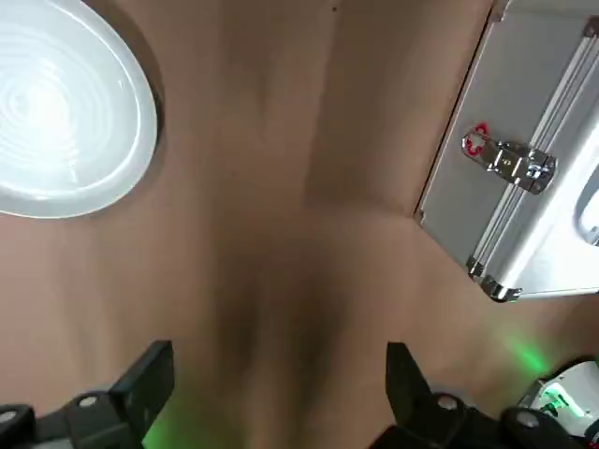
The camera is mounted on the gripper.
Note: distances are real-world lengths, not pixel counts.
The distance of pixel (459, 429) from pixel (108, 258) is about 37.4 centimetres.
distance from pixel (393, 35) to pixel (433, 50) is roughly 4.8 centimetres
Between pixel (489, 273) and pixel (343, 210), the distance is 16.7 centimetres.
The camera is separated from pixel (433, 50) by 35.1 centimetres.
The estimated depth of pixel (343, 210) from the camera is 42.6 centimetres.
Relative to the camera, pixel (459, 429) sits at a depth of 8.5 centimetres.
